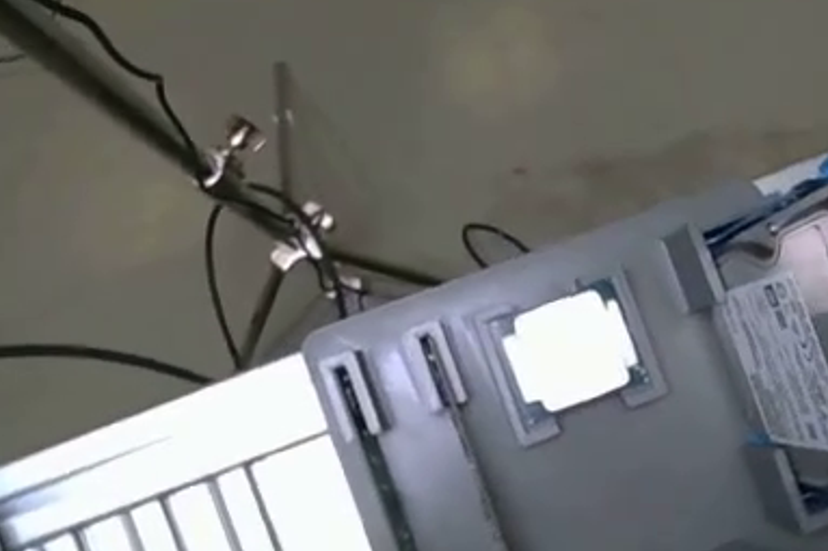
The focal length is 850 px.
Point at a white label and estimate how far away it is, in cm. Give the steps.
Pixel: (777, 342)
Edge pixels: (755, 283), (815, 447)
Span in pixels = sqrt((815 - 755)**2 + (447 - 283)**2) = 175 px
Physical span ~ 6.0 cm
Distance = focal length * physical span / span in pixels = 850 * 6.0 / 175 = 29.1 cm
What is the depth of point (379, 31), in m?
1.25
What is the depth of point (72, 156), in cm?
123.7
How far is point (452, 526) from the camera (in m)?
0.36
